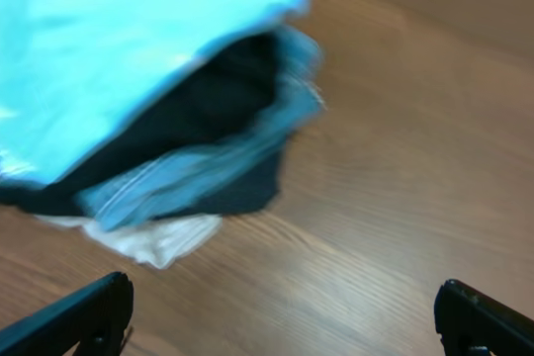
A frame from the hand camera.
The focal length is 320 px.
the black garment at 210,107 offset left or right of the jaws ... 2.0 inches left
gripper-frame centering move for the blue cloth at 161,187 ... 3.8 inches left; 1.7 inches down
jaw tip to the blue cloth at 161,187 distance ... 7.1 inches
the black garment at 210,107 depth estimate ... 8.4 inches
